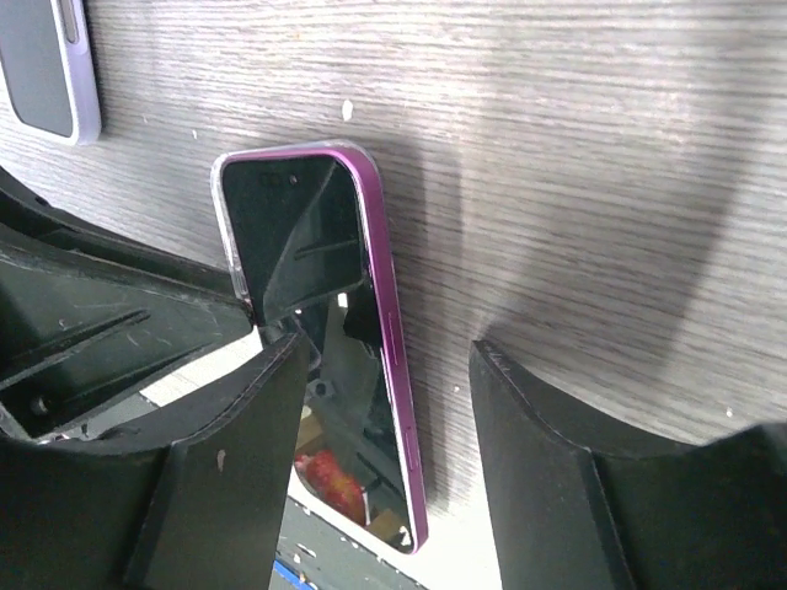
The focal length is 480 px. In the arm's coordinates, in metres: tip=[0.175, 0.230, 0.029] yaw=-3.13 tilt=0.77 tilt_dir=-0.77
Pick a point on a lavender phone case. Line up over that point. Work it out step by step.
Lavender phone case: pixel (351, 154)
Going straight down, the gripper lands at: (396, 345)
Gap right in the image ≈ -0.013 m
Gap up in the image ≈ 0.059 m
Image right, in the arm's axes = (cos(yaw), sin(yaw)) = (cos(-3.13), sin(-3.13)) = (-1.000, -0.012)
Image up, in the arm's axes = (-sin(yaw), cos(yaw)) = (0.012, -1.000)
Move = gap right × image right + gap up × image up = -0.013 × (-1.000, -0.012) + 0.059 × (0.012, -1.000) = (0.014, -0.059) m
Target = tip + move = (0.175, 0.230) + (0.014, -0.059) = (0.189, 0.171) m
Distance to move = √(0.014² + (-0.059)²) = 0.061 m
Lined up before the move (within 0.02 m)? 0.061 ≥ 0.02, so no
